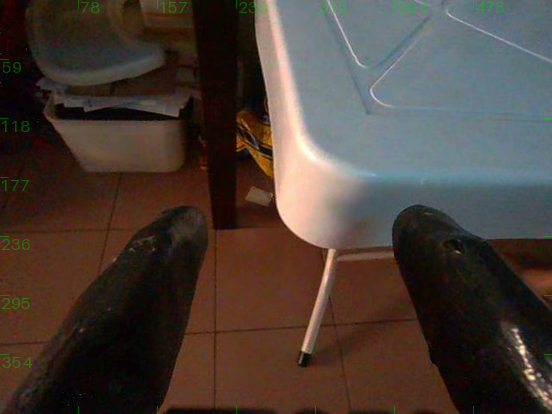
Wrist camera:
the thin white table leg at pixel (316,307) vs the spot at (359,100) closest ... The spot at (359,100).
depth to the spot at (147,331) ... 63 millimetres.
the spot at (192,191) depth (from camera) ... 910 millimetres.
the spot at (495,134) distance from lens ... 129 millimetres.
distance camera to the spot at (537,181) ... 121 millimetres.
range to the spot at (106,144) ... 875 millimetres.
